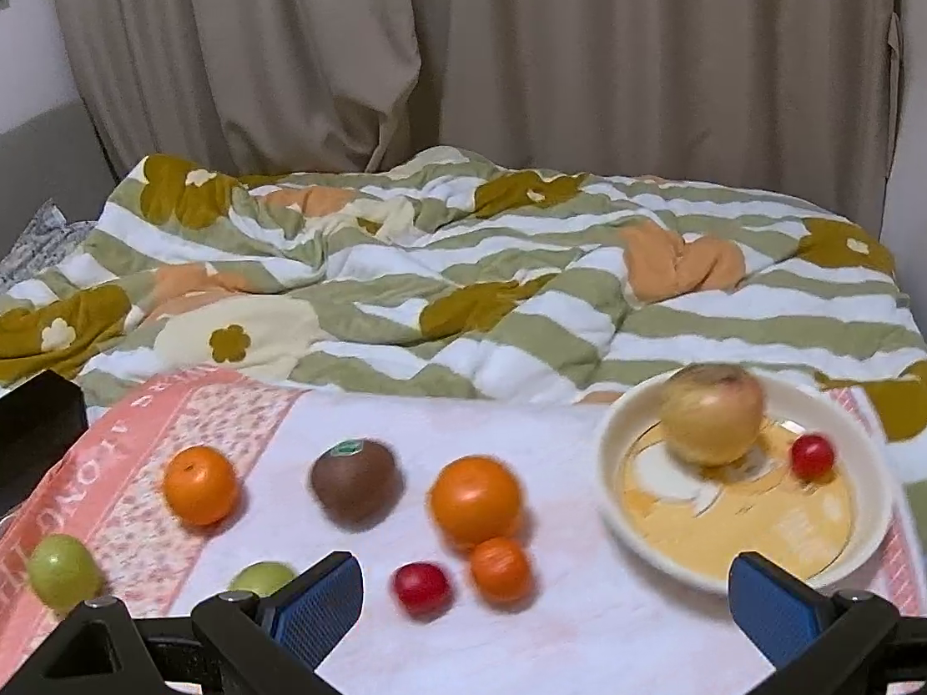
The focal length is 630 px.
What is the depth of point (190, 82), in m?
1.282
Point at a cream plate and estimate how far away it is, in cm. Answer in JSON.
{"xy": [865, 516], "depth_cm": 36.3}
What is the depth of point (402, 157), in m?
1.466
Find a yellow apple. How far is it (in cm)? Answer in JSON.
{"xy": [712, 416], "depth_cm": 38.0}
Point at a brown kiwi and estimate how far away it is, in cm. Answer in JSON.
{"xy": [355, 480], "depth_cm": 38.5}
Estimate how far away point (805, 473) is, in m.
0.398
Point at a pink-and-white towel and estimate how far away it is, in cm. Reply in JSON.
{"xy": [574, 651], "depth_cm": 32.6}
